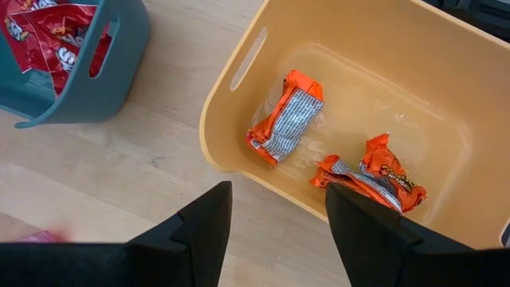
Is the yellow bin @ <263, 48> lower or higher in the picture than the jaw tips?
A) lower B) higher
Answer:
B)
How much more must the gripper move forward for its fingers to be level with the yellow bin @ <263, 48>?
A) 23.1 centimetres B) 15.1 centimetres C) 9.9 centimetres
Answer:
C)
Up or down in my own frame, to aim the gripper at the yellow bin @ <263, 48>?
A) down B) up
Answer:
B)
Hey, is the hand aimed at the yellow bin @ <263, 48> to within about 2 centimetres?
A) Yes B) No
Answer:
B)
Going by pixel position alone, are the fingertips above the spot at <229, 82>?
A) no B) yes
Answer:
A)
